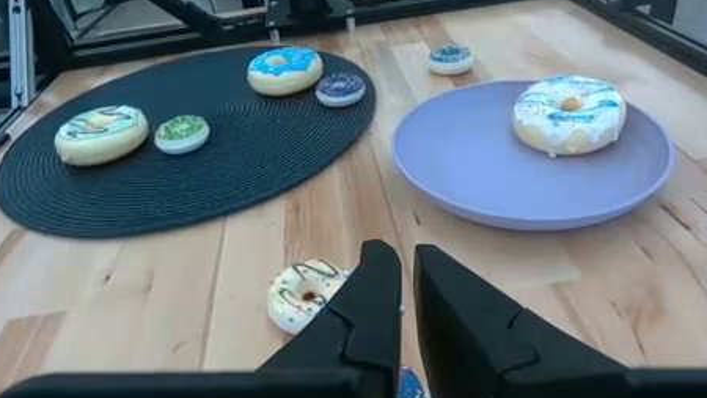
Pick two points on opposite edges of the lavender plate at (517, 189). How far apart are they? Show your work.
Actual size ~ 18.5 cm
Edges: (397, 131), (662, 184)
Size in the image = sqrt((662 - 397)**2 + (184 - 131)**2) = 270 px
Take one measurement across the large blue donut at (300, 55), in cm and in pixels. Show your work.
Actual size ~ 7.5 cm
Edges: (248, 67), (316, 55)
Size in the image = sqrt((316 - 248)**2 + (67 - 55)**2) = 69 px
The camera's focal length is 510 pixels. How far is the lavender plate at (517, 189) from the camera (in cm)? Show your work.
Depth = focal length * actual size / size in the image = 510 * 18.5 / 270 = 34.9 cm
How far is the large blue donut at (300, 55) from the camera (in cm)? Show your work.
Depth = focal length * actual size / size in the image = 510 * 7.5 / 69 = 55.4 cm
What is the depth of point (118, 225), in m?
0.383
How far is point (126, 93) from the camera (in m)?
0.608
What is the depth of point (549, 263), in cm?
30.4
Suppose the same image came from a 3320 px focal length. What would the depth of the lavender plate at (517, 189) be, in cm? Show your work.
Depth = focal length * actual size / size in the image = 3320 * 18.5 / 270 = 227.5 cm
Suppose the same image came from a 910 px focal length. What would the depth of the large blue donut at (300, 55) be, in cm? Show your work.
Depth = focal length * actual size / size in the image = 910 * 7.5 / 69 = 98.9 cm
